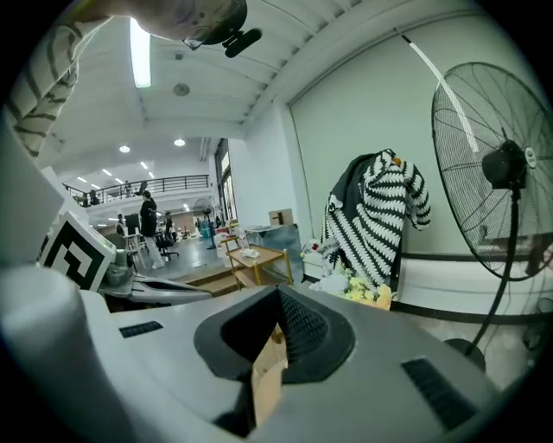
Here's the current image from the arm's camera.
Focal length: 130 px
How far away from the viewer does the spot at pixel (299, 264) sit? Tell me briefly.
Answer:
5.2 ft or so.
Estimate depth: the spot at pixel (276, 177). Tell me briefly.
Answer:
Somewhere near 5.9 ft.
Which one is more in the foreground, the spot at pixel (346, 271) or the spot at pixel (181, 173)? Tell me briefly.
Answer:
Closer: the spot at pixel (346, 271)
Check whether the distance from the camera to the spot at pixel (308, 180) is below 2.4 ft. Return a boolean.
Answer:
false
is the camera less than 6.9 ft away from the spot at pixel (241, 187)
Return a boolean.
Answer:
false
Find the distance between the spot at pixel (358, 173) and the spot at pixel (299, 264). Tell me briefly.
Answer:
Around 4.2 ft.
